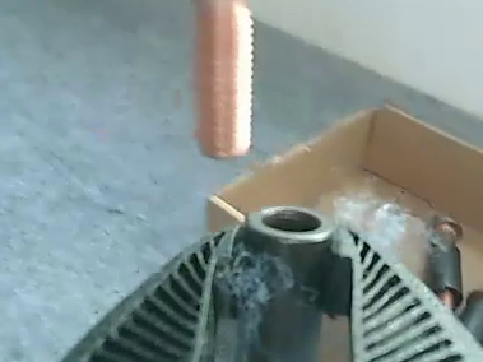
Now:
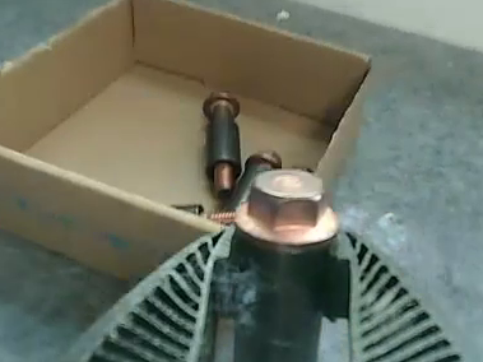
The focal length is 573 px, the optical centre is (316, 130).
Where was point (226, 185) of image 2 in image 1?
hidden
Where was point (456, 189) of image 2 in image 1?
out of view
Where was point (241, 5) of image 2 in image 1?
[462, 129]
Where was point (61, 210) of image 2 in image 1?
hidden
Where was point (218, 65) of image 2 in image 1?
[443, 188]
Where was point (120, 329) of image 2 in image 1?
on the gripper
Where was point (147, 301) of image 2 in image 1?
on the gripper
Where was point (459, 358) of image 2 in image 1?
on the gripper
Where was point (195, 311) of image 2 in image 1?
on the gripper
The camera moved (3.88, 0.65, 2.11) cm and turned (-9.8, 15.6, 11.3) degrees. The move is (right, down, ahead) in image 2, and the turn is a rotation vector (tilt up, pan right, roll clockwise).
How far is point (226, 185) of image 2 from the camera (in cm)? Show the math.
Match in image 1: hidden, so can't triangulate
Estimated depth ≈ 27.6 cm
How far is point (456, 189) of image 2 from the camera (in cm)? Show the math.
Match in image 1: out of view, so can't triangulate
Estimated depth ≈ 31.7 cm
